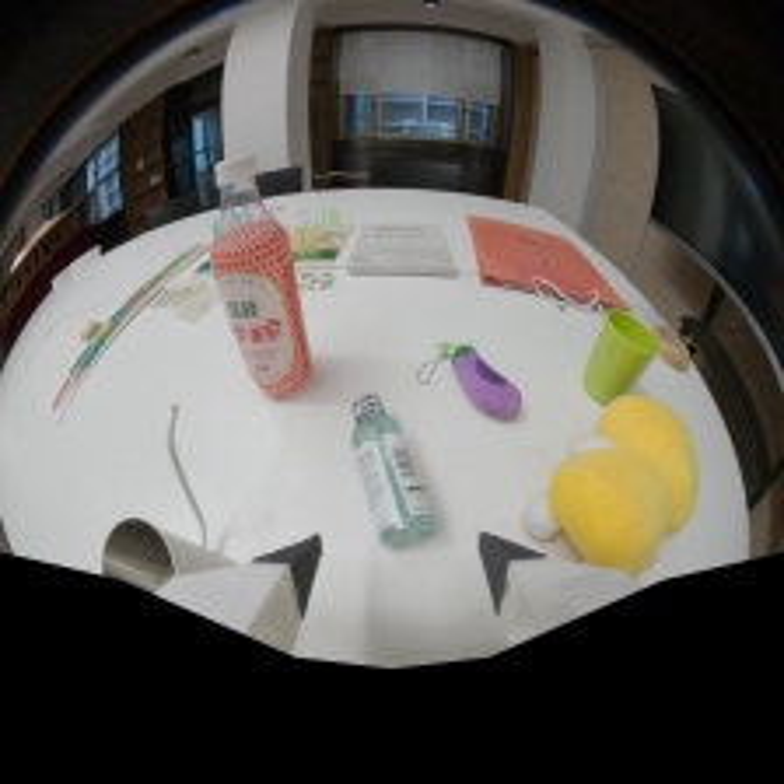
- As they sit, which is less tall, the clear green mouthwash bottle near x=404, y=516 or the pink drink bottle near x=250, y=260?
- the clear green mouthwash bottle
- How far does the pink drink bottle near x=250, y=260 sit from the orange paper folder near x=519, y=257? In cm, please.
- approx. 49.6 cm
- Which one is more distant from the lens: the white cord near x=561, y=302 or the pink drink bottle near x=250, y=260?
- the white cord
